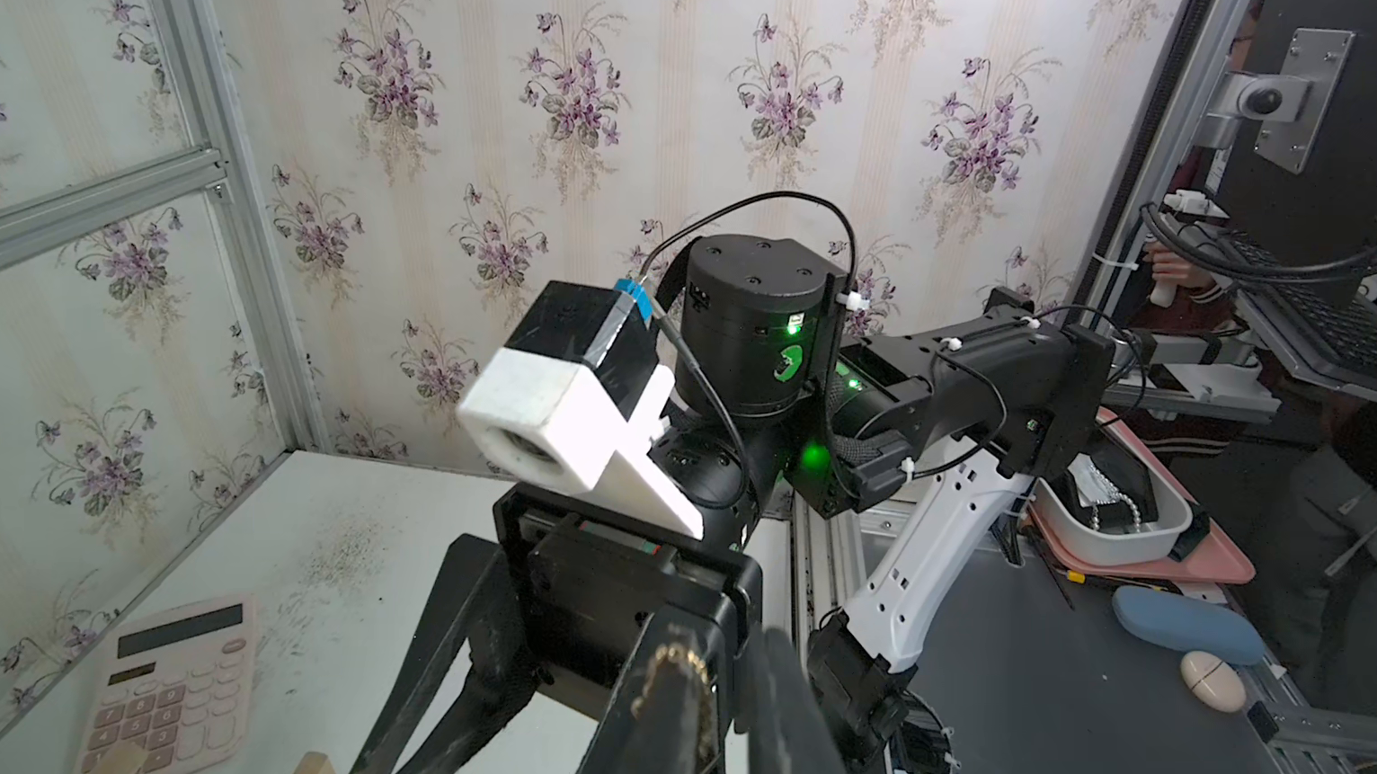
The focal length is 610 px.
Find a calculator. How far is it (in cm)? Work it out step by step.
Position in the image: (177, 662)
Edge pixels: (99, 676), (247, 710)
Apparent span = sqrt((247 - 99)^2 + (710 - 676)^2) = 152 px
Actual span: about 14.1 cm
Depth = focal length * actual span / apparent span = 610 * 14.1 / 152 = 56.6 cm
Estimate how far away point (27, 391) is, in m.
0.56
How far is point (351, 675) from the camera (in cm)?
61.0
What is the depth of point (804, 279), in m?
0.24
